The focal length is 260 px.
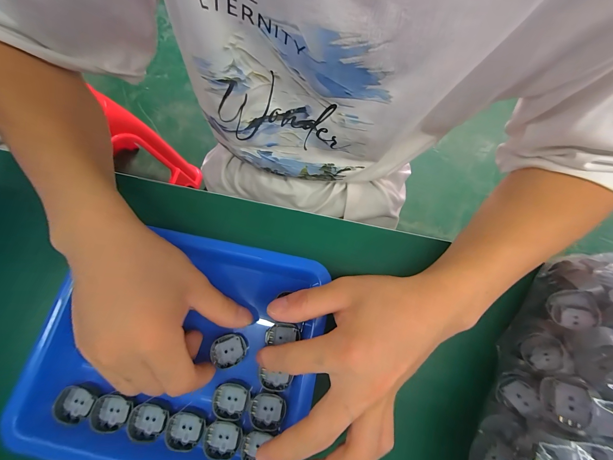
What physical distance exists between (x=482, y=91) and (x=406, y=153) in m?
0.095

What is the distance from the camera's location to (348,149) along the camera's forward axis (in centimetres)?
28.9

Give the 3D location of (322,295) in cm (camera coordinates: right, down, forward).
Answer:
(1.1, 4.6, 18.5)

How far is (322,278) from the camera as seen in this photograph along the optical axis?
22.1 cm

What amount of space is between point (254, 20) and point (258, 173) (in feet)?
0.628

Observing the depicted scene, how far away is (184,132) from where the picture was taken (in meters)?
1.092

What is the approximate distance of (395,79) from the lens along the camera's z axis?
203 mm

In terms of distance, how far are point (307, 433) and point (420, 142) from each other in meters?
0.283

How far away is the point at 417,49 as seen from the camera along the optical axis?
178 mm

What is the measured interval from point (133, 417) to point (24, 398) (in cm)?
7.8

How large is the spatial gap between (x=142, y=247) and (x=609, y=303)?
0.329 m

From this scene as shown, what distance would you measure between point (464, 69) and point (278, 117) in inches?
6.61

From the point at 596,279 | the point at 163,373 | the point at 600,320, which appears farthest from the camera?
the point at 596,279

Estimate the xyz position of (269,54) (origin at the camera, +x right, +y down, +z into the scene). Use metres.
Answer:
(-0.031, -0.146, 0.219)

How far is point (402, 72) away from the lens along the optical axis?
19.6cm

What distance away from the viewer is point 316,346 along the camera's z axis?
0.559 ft

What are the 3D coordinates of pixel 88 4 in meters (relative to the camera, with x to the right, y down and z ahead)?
(-0.169, -0.175, 0.203)

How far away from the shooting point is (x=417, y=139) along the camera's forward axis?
28.5 centimetres

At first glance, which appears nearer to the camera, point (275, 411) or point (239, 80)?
point (275, 411)

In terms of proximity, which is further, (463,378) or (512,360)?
(463,378)

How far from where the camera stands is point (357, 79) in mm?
214

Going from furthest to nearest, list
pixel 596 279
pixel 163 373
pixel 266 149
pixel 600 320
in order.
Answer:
pixel 266 149
pixel 596 279
pixel 600 320
pixel 163 373

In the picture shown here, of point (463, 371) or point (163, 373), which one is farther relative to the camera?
point (463, 371)
